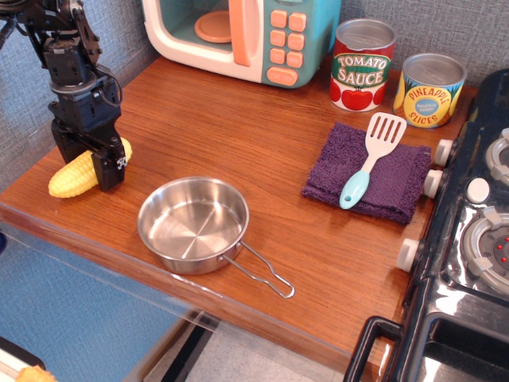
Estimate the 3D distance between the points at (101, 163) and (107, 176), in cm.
1.7
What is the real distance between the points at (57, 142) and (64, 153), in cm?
1.3
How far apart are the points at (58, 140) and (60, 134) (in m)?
0.009
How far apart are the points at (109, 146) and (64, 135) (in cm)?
6.4
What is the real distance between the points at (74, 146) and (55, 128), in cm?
2.9
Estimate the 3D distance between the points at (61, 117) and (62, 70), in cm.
6.5
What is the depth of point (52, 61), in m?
0.405
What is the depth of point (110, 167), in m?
0.458
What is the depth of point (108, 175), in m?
0.462
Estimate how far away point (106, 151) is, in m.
0.447
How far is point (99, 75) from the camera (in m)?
0.440
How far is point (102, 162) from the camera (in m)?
0.447
